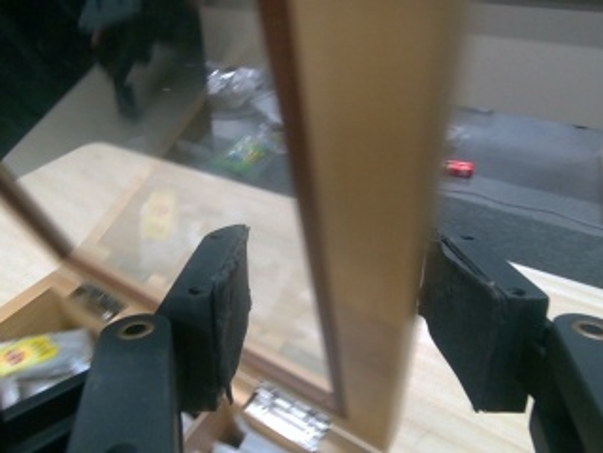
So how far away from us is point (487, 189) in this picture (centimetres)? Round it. 154
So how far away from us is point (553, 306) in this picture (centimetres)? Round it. 33
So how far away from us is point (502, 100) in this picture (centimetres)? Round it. 137
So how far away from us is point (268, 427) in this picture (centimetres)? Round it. 19
